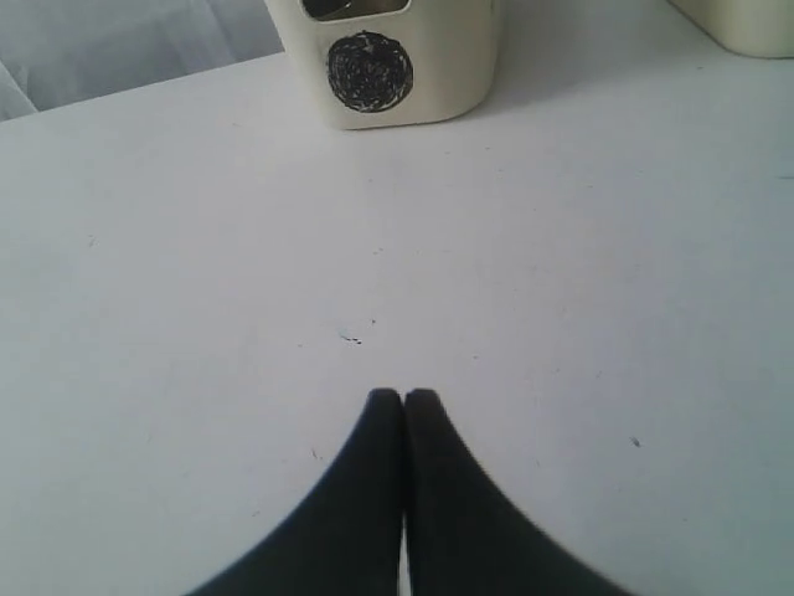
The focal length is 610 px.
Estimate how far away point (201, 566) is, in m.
0.249
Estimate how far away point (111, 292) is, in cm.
41.0
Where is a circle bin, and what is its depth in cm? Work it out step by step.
Location: (391, 63)
Opposite edges: (294, 64), (494, 64)
Size in pixels = 494 - 294 = 200 px
Actual size ~ 15.4 cm
Depth = focal length * actual size / size in pixels = 610 * 15.4 / 200 = 47.0 cm
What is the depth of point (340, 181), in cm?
45.4
